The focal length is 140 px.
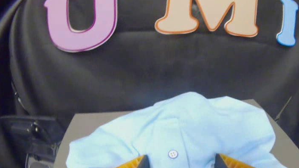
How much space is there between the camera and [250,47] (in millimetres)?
423

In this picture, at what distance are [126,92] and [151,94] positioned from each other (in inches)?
3.85

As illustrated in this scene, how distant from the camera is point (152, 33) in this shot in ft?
1.39

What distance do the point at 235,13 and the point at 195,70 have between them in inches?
11.31

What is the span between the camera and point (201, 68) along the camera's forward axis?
48.5 centimetres

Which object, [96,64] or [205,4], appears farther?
[96,64]

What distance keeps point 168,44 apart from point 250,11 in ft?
1.10

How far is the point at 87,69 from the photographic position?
0.51m

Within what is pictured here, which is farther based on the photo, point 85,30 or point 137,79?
point 137,79

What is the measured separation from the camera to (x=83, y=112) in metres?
0.62

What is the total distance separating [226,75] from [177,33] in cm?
27.2

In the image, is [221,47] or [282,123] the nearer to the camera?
[221,47]

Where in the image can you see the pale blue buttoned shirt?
(180, 134)

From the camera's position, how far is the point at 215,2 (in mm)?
337

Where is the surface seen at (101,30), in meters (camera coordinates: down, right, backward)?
(-0.205, -0.171, -0.418)

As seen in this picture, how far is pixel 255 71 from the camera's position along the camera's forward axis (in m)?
0.48

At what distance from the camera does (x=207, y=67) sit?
0.48m

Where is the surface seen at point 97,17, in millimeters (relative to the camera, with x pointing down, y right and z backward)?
(-251, -187, -389)
